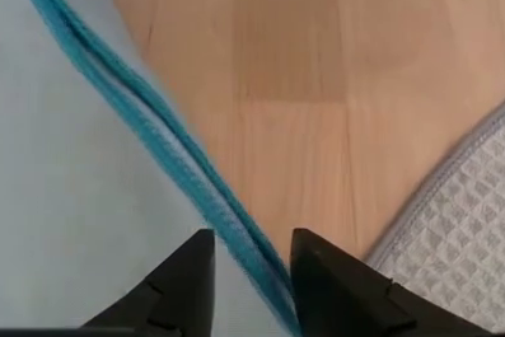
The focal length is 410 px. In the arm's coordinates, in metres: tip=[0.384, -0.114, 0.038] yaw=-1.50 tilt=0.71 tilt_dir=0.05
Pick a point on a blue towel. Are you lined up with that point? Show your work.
Blue towel: pixel (10, 179)
Spot straight below the gripper: (237, 278)
Offset right in the picture ≈ -0.089 m
Offset up in the picture ≈ 0.038 m
Picture right, in the arm's axes = (cos(yaw), sin(yaw)) = (cos(-1.50), sin(-1.50)) = (0.071, -0.997)
Picture up, in the arm's axes = (-sin(yaw), cos(yaw)) = (0.997, 0.071)
Move = offset right · picture right + offset up · picture up = -0.089 · (0.071, -0.997) + 0.038 · (0.997, 0.071) = (0.032, 0.091) m
Goal = tip + move = (0.384, -0.114) + (0.032, 0.091) = (0.416, -0.023) m
Length of the move = √(0.032² + 0.091²) = 0.096 m
Lined up (within 0.02 m)? 0.096 ≥ 0.02, so no
